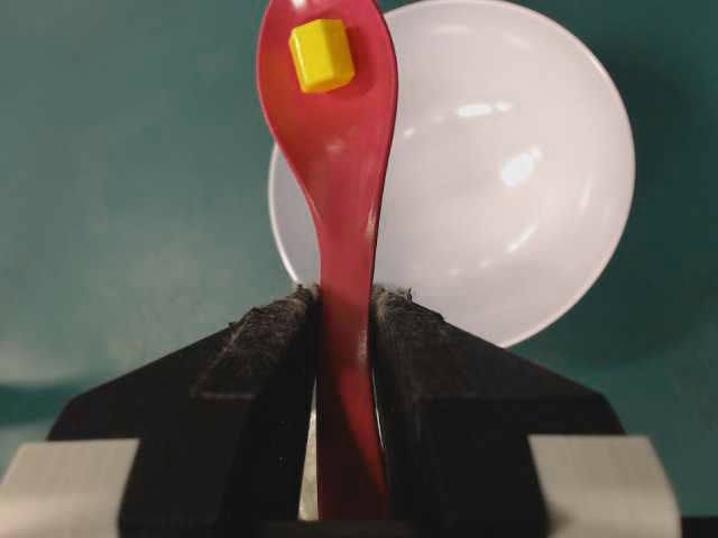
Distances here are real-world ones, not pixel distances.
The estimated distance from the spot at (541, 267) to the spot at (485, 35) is 10.9 centimeters.
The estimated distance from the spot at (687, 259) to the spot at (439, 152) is 12.5 centimeters.
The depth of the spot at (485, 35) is 33.2 centimeters.
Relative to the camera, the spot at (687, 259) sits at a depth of 32.5 centimeters.
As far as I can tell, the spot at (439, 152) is 36.4 centimeters from the camera.
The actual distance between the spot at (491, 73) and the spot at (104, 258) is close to 24.6 centimeters.
